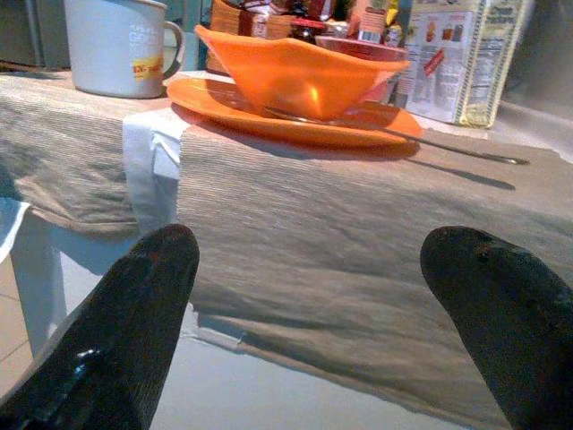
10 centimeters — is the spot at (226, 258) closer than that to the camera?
Nope

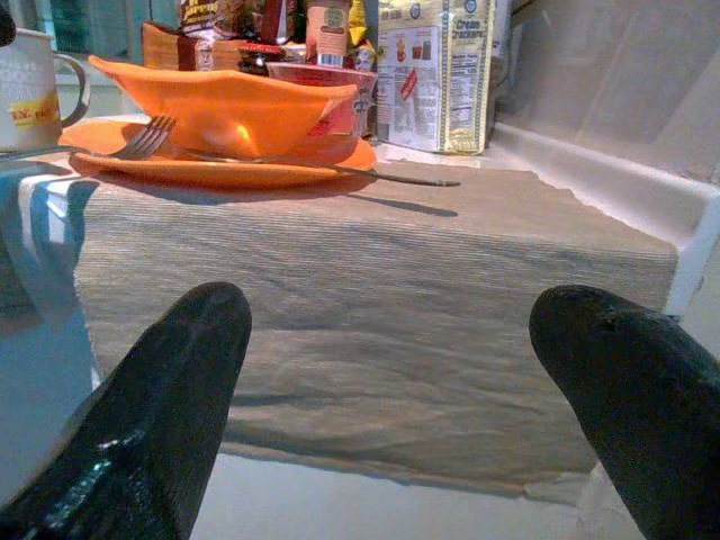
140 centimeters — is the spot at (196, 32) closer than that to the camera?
Yep

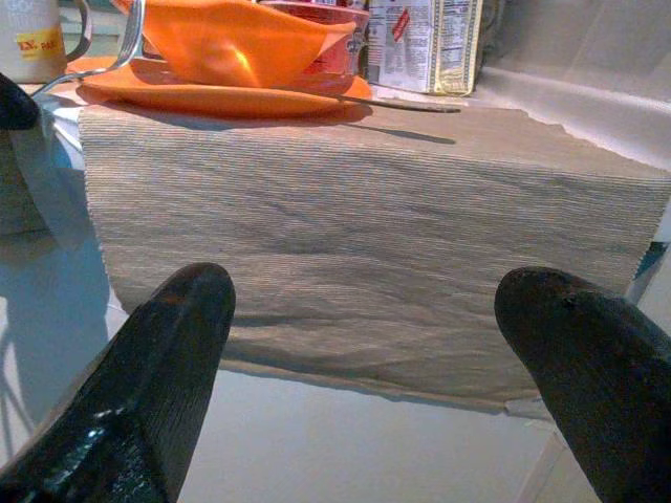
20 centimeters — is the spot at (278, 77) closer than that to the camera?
Nope

